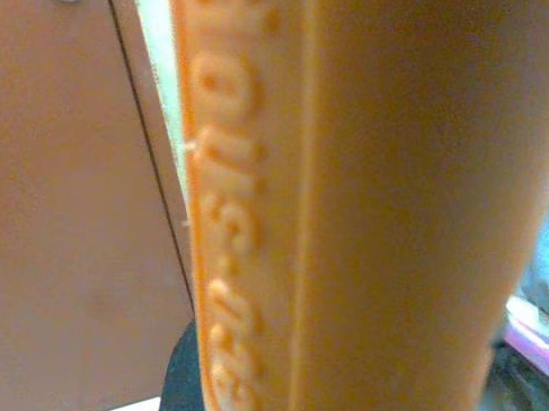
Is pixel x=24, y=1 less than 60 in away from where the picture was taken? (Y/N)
Y
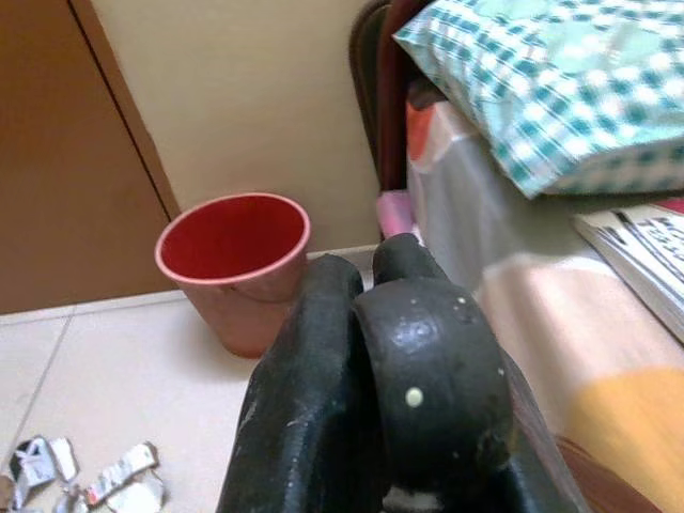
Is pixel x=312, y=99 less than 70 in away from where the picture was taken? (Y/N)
Y
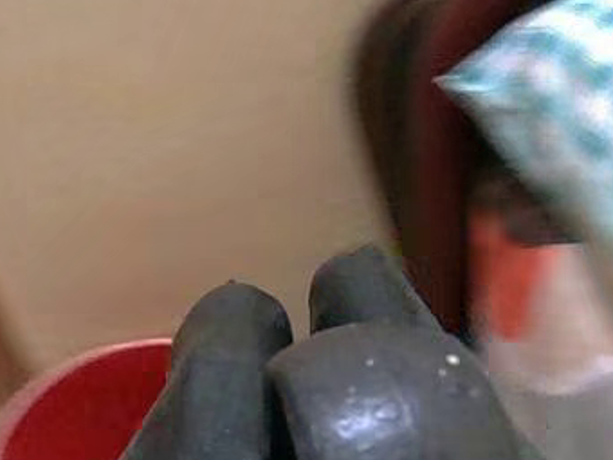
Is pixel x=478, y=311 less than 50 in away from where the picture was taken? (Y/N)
Y
